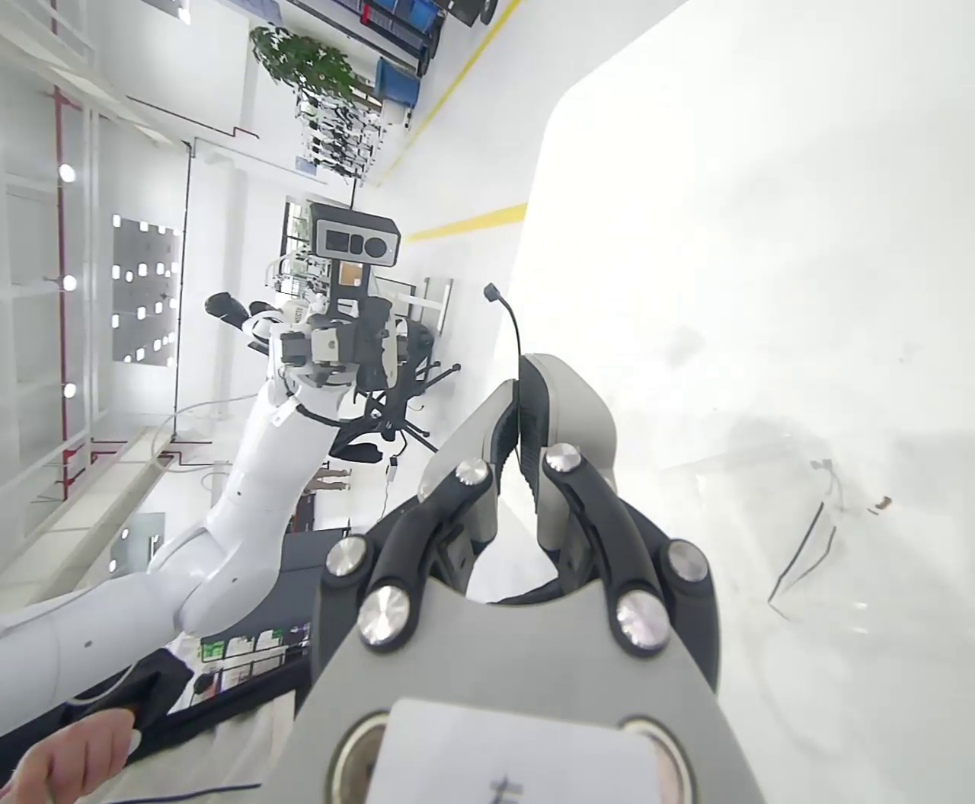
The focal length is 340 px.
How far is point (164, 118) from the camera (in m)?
4.700
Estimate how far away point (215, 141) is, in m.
5.014
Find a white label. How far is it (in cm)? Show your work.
Location: (438, 754)
Endpoints: (380, 751), (653, 751)
Size in pixels = 653 - 380 = 273 px
Physical size ≈ 3.6 cm
Depth = focal length * physical size / size in pixels = 340 * 3.6 / 273 = 4.5 cm
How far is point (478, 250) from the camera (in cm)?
238.2
